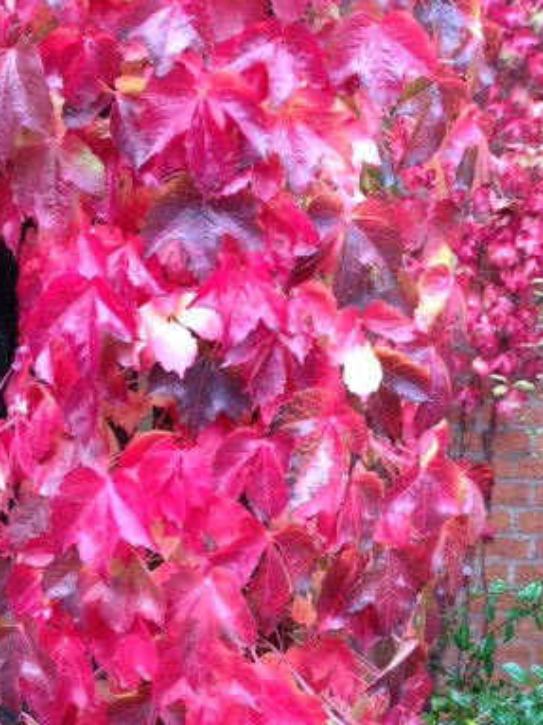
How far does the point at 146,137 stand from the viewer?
138 centimetres

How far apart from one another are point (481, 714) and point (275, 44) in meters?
1.75

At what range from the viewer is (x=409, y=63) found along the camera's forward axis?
1450 millimetres

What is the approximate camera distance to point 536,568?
3.78 metres

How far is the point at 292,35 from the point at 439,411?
45cm

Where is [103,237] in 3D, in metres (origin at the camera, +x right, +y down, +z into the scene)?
(-0.18, -0.13, 1.45)

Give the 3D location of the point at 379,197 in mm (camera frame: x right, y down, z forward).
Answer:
(127, -193, 1586)

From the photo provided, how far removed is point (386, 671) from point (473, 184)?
2.08 ft

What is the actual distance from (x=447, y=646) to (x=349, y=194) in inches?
95.3

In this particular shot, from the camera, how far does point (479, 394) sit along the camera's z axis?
3802 millimetres

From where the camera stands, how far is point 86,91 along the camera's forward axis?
4.63 ft

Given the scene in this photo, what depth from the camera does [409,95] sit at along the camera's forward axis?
5.00 ft

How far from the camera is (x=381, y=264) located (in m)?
1.45

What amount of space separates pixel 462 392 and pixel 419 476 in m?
2.20

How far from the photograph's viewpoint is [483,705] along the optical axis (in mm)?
2816

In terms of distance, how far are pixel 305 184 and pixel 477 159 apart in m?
0.40

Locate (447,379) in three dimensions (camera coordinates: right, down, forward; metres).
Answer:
(0.20, 0.02, 1.56)

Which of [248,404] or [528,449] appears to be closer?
[248,404]

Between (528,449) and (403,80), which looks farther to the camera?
(528,449)

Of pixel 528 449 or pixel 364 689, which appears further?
pixel 528 449

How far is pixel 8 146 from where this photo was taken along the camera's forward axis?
1.41 m
